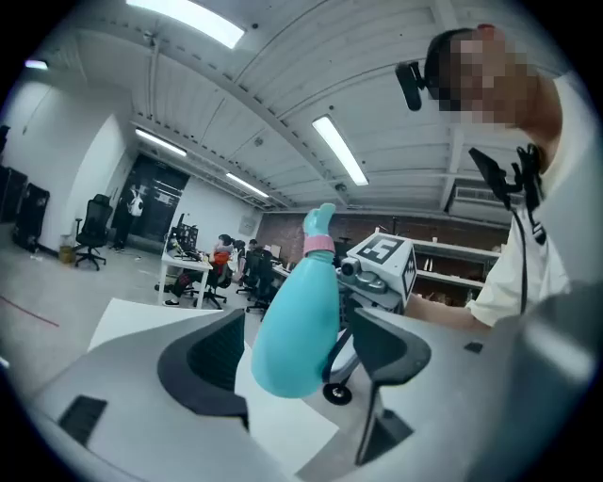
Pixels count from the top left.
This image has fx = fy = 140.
[request] how far away is the spot at x=367, y=195 from the camera in this shot
Measure in m. Use a full sentence.
[reply] The z-distance from the camera to the spot at x=367, y=195 is 3.05 metres.
[request] How far off is the spot at x=203, y=298 from whoever took this picture in m? Use a full sentence.
[reply] From the viewpoint of this photo, the spot at x=203, y=298 is 2.19 metres away.
[request] Checking: how far is the spot at x=239, y=131 from my camera right now in m? Use a full sentence.
[reply] The spot at x=239, y=131 appears at a camera distance of 2.12 metres.
[request] Please tell me the depth of the spot at x=230, y=323 as seen from the camera. Measure in m. Use a full sentence.
[reply] From the viewpoint of this photo, the spot at x=230, y=323 is 0.06 metres away.
[request] checking depth order, the spot at x=390, y=163 or the spot at x=296, y=197 nearer the camera? Use a full sentence.
[reply] Comparing the spot at x=390, y=163 and the spot at x=296, y=197, the smaller distance from the camera belongs to the spot at x=390, y=163.
[request] Tell me how far into the scene the spot at x=380, y=132 sits, measured from the camera. Measure in m. Use a full sentence.
[reply] Measured from the camera, the spot at x=380, y=132 is 1.47 metres away.
[request] The spot at x=239, y=131 to the spot at x=203, y=298, how far in m? Use a full sentence.
[reply] The 3D distance between the spot at x=239, y=131 and the spot at x=203, y=298 comes to 3.16 metres.
